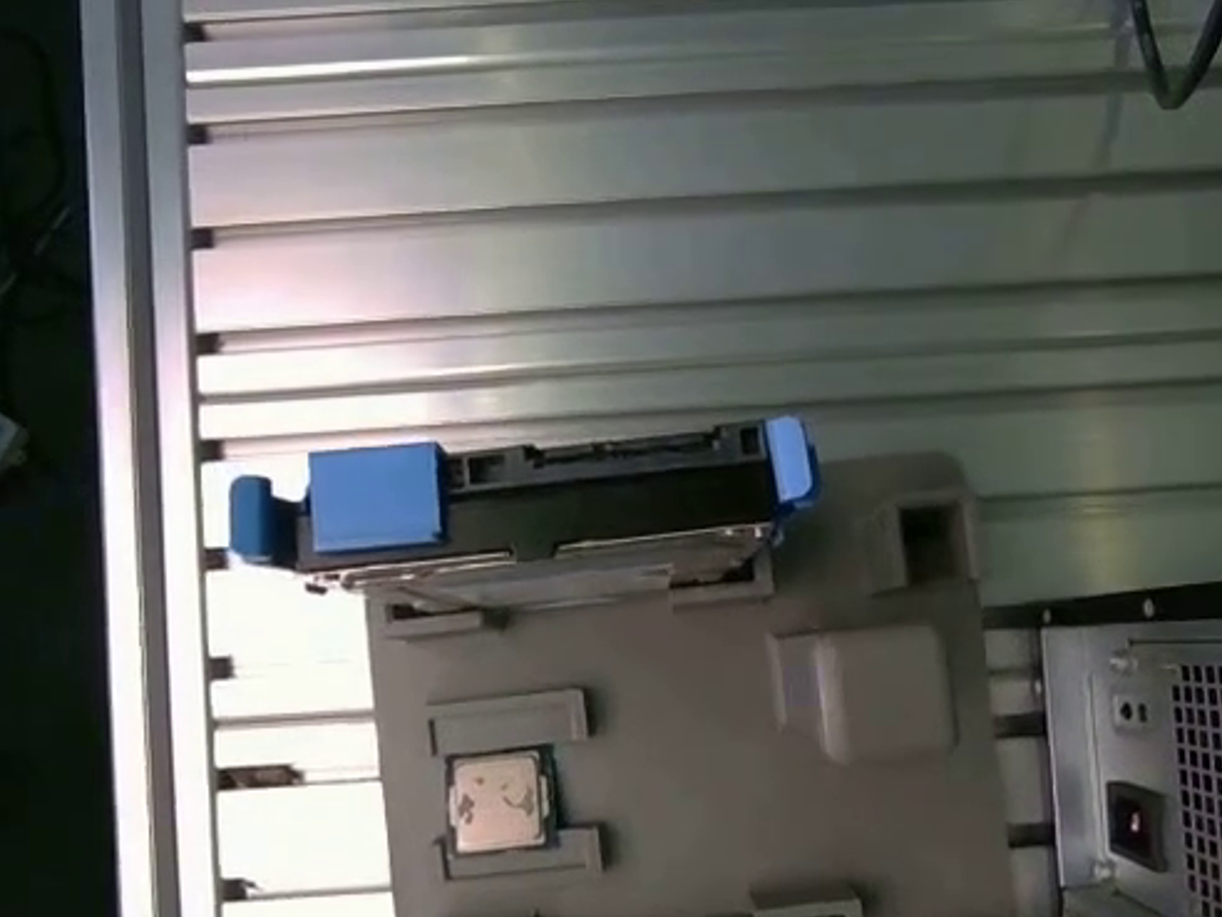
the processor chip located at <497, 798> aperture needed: 1.3 inches
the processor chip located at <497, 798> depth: 13.2 inches
